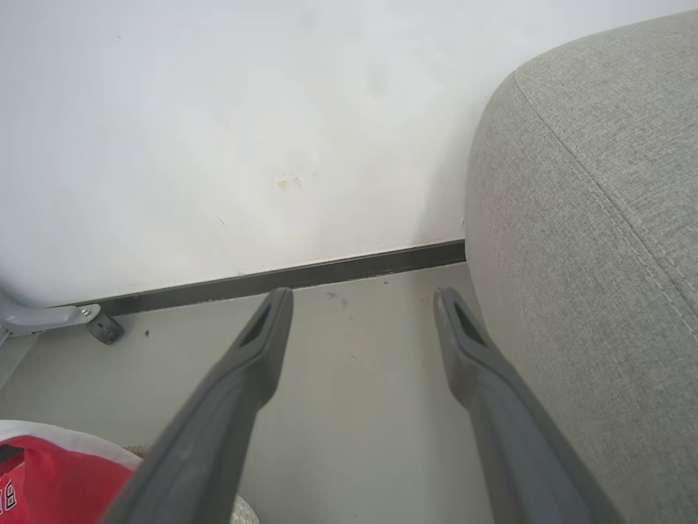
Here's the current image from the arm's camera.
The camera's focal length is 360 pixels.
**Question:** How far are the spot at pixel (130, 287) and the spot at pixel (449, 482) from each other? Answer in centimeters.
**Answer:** Close to 64.5 centimeters.

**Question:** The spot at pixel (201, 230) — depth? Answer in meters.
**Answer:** Somewhere near 0.585 meters.

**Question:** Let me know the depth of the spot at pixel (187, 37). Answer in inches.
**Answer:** 15.7 inches.

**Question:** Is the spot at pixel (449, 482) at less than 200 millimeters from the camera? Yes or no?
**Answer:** No.

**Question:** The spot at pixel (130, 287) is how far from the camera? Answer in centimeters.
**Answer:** About 69.1 centimeters from the camera.

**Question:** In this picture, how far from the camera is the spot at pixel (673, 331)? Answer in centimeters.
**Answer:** Close to 11.9 centimeters.

